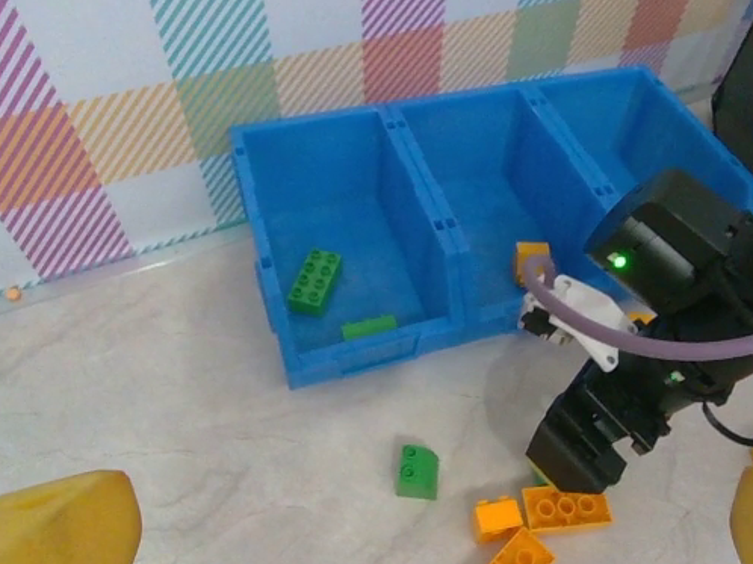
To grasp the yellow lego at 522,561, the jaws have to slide right.
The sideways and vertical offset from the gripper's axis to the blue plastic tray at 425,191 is 2 millimetres left and 87 millimetres down.
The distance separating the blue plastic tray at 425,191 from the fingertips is 437 millimetres.
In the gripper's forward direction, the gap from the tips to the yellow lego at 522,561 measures 224 millimetres.
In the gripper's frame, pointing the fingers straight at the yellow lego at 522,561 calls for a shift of 67 millimetres right and 298 millimetres down.
